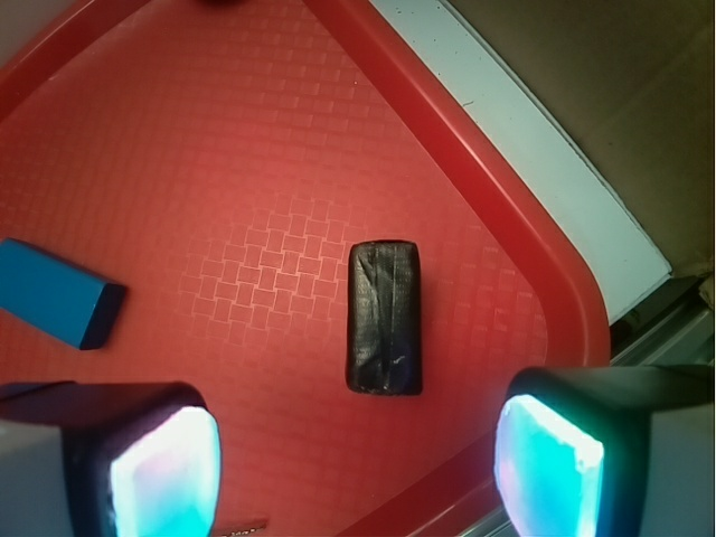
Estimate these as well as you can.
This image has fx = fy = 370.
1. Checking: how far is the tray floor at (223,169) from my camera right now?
It's 167 mm away.
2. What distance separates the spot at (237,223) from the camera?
Its depth is about 163 mm.
